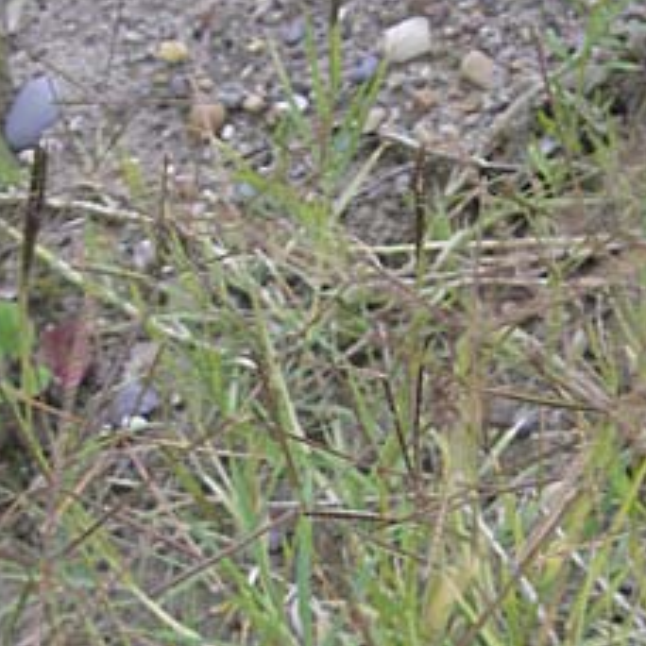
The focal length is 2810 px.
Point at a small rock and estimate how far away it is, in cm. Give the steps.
Position in the image: (32, 111)
Opposite edges: (15, 151), (49, 77)
Size in pixels = √((49 − 15)² + (151 − 77)²) = 81 px
Physical size ≈ 4.2 cm
Distance = focal length × physical size ÷ size in pixels = 2810 × 4.2 ÷ 81 = 145.7 cm
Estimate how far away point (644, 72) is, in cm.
140.1
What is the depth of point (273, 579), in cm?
120.8
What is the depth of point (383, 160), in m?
1.40
